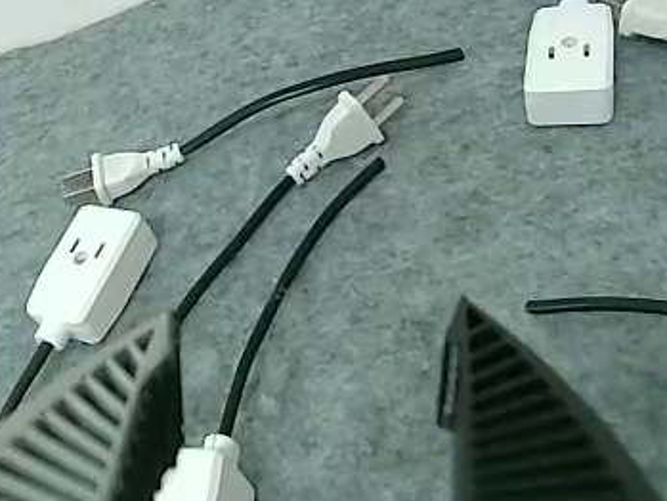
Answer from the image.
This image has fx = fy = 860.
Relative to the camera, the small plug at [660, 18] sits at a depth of 0.33 m.
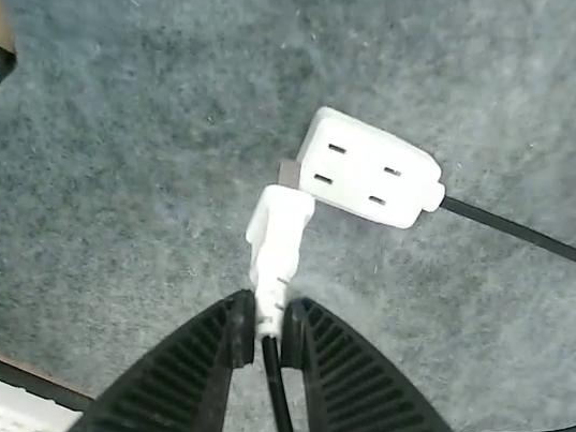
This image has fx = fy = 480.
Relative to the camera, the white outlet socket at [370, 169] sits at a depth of 0.17 m.
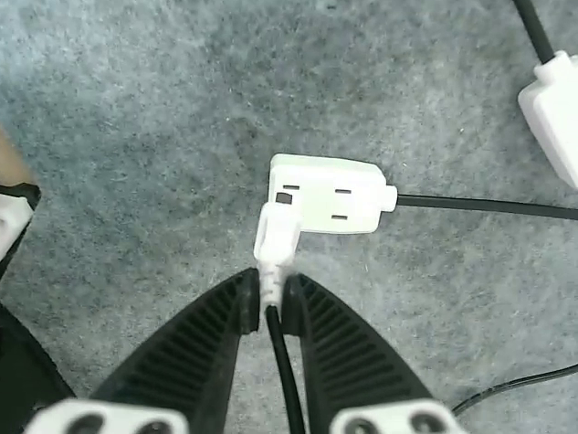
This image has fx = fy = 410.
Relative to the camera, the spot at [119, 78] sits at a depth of 0.17 m.
